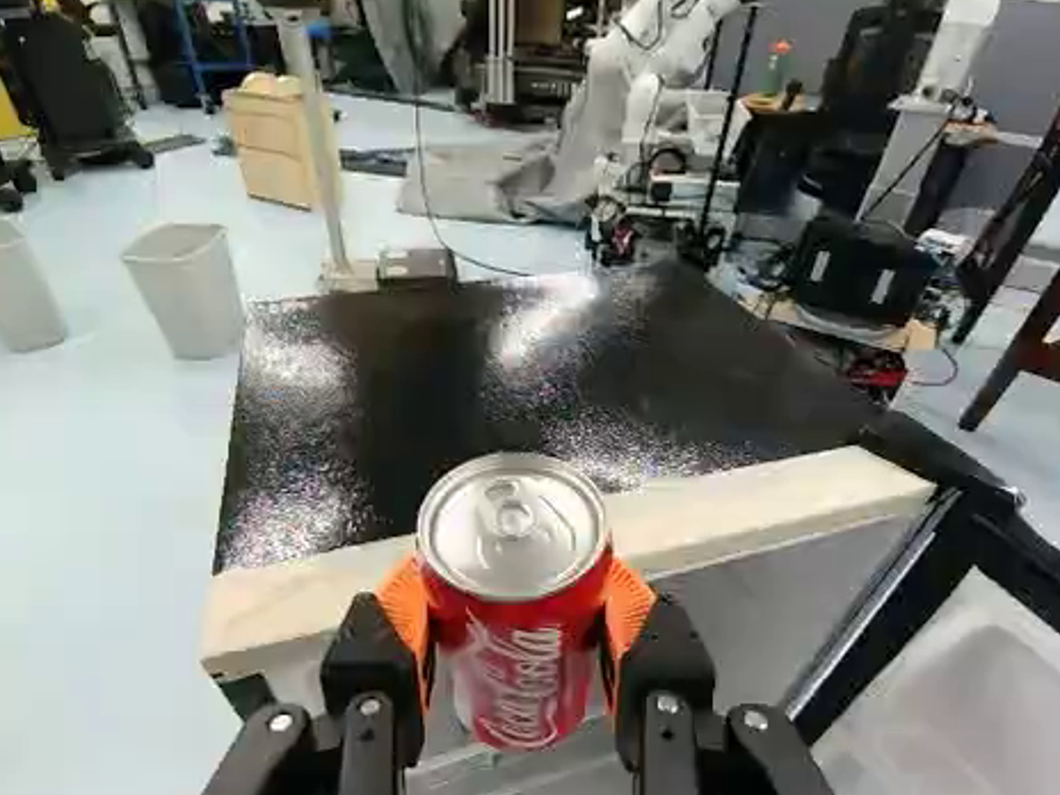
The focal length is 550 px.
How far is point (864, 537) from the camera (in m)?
0.37
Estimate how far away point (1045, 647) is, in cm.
30.4
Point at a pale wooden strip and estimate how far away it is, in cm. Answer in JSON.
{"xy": [266, 613], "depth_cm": 27.2}
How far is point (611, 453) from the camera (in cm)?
36.4
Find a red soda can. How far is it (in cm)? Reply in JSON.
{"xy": [510, 526], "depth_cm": 15.9}
